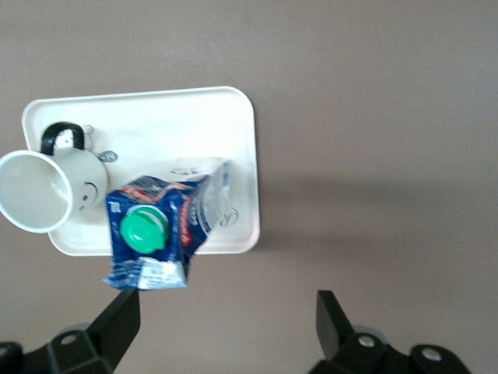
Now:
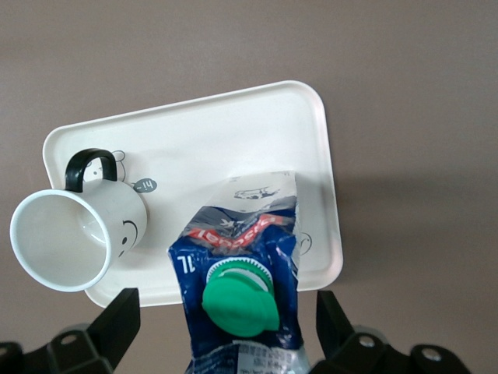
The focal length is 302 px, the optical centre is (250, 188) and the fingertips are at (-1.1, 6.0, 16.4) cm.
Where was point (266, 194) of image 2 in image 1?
[194, 172]
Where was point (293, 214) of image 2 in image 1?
[195, 185]
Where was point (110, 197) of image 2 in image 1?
[76, 162]
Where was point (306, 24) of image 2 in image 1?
[246, 44]
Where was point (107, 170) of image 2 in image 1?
[77, 140]
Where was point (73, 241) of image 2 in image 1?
[42, 194]
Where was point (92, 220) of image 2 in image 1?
[60, 179]
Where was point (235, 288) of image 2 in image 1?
[140, 222]
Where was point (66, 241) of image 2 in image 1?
[36, 194]
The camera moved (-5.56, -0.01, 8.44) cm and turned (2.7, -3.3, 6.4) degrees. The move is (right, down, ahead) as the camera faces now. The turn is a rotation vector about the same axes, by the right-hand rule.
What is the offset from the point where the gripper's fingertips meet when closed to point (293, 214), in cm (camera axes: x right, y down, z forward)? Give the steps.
Match in image 1: (195, 185)
Lens distortion: small
Without the rotation = (195, 185) rotated by (-2.7, 3.3, -6.4) degrees = (214, 204)
Disparity in x = 214 - 293 = -79 px
Pixels from centre = 214 - 250 = -36 px
Depth = (focal length · move right - pixels from centre · move ahead) / disparity = (302 · (-5.56) - (-36) · 8.44) / (-79) = (-1679.12 - (-303.84)) / (-79) = -1375.28 / (-79) = 17.4 cm
Right of the camera = (x - centre x) · depth / focal length = (293 - 250) · 17.4 / 302 = 2.5 cm
Down from the camera = (y - centre y) · depth / focal length = (214 - 188) · 17.4 / 302 = 1.5 cm
From the fingertips = (right, down, depth) - fingertips = (2.5, 1.5, 17.4) - (-1.1, 6.0, 16.4) = (3.6, -4.5, 1.0) cm
Would the fingertips close on that exact spot? no
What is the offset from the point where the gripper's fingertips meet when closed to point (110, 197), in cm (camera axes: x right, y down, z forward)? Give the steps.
Match in image 1: (76, 162)
Lens distortion: small, but the shift is too small to rely on once the turn is undone
Estimated depth ≈ 29.1 cm
Right of the camera ≈ -13.7 cm
Down from the camera ≈ 0.9 cm
From the fingertips = (right, down, depth) - fingertips = (-13.7, 0.9, 29.1) - (-1.1, 6.0, 16.4) = (-12.6, -5.1, 12.7) cm
Would the fingertips close on that exact spot? no
